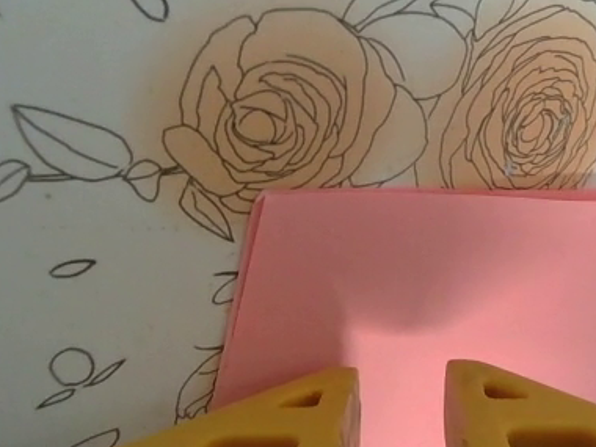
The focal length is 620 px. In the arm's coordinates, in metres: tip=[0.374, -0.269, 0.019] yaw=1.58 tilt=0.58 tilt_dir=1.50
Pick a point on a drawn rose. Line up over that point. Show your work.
Drawn rose: pixel (294, 104)
Where the gripper would land: (379, 365)
Gap right in the image ~ -0.010 m
Gap up in the image ~ 0.047 m
Image right, in the arm's axes = (cos(yaw), sin(yaw)) = (cos(1.58), sin(1.58)) = (-0.009, 1.000)
Image up, in the arm's axes = (-sin(yaw), cos(yaw)) = (-1.000, -0.009)
Move = gap right * image right + gap up * image up = -0.010 * (-0.009, 1.000) + 0.047 * (-1.000, -0.009) = (-0.047, -0.010) m
Target = tip + move = (0.374, -0.269) + (-0.047, -0.010) = (0.327, -0.279) m
Distance to move = sqrt((-0.047)**2 + (-0.010)**2) = 0.048 m
Lined up before the move (within 0.02 m)? 0.048 >= 0.02, so no
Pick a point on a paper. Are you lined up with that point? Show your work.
Paper: pixel (391, 284)
Where the gripper would land: (379, 365)
Gap right in the image ~ 0.003 m
Gap up in the image ~ 0.015 m
Image right, in the arm's axes = (cos(yaw), sin(yaw)) = (cos(1.58), sin(1.58)) = (-0.009, 1.000)
Image up, in the arm's axes = (-sin(yaw), cos(yaw)) = (-1.000, -0.009)
Move = gap right * image right + gap up * image up = 0.003 * (-0.009, 1.000) + 0.015 * (-1.000, -0.009) = (-0.015, 0.003) m
Target = tip + move = (0.374, -0.269) + (-0.015, 0.003) = (0.359, -0.266) m
Distance to move = sqrt((-0.015)**2 + 0.003**2) = 0.015 m
Lined up (within 0.02 m)? 0.015 < 0.02, so yes
